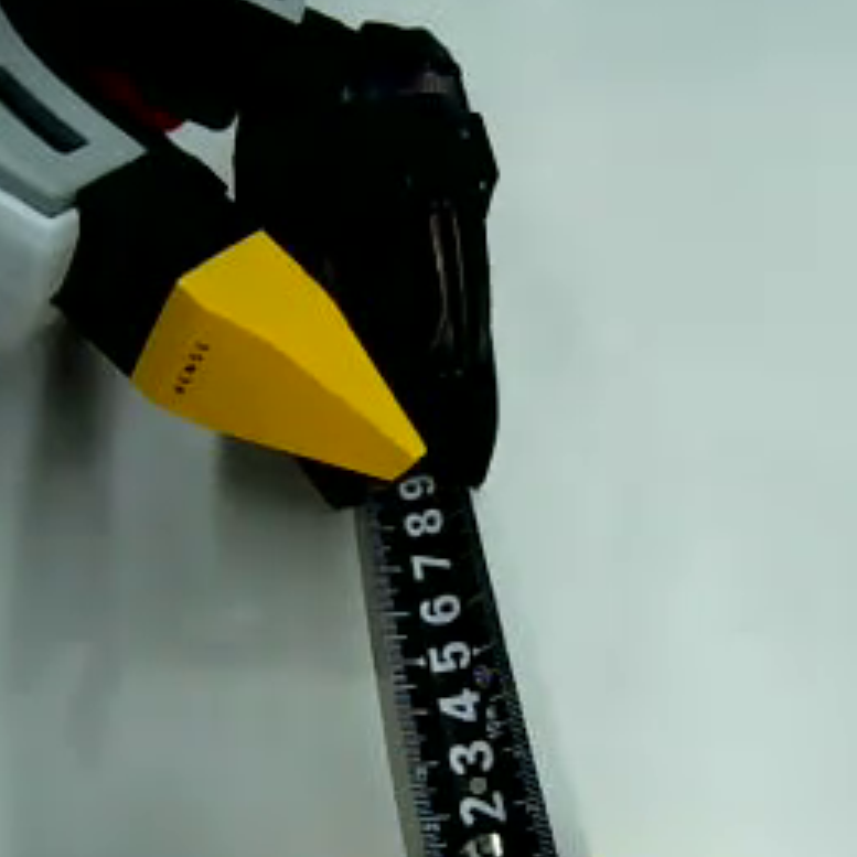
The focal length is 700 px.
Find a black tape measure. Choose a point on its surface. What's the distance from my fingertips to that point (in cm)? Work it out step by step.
Where the fingertips would meet: at (526, 848), depth ~ 12.5 cm
Black tape measure: at (451, 706), depth ~ 11.9 cm
Ahead = object depth - fingertip depth = 11.9 - 12.5 = -0.6 cm
Right of the fingertips ~ -1.3 cm
Down from the fingertips ~ -3.1 cm
Straight-line distance = sqrt(ahead**2 + right**2 + down**2) = sqrt((-0.6)**2 + (-1.3)**2 + (-3.1)**2) = 3.4 cm
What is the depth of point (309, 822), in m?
0.13
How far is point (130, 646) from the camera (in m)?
0.14
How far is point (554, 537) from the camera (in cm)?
15.3
